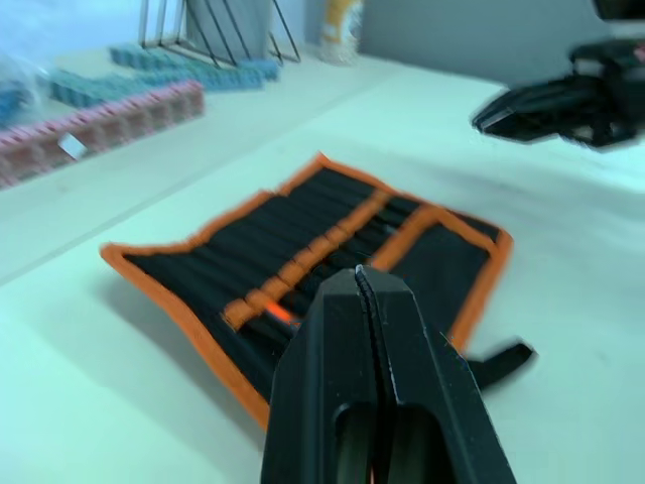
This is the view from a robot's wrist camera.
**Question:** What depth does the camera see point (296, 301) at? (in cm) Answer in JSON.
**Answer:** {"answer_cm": 20.8}

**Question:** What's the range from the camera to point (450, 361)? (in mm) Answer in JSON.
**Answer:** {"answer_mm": 65}

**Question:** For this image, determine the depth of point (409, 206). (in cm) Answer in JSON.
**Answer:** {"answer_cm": 29.3}

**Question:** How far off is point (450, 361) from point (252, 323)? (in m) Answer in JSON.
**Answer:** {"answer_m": 0.134}

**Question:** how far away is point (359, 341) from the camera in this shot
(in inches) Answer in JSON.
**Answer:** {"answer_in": 2.6}

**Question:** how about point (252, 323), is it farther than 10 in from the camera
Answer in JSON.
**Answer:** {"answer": false}

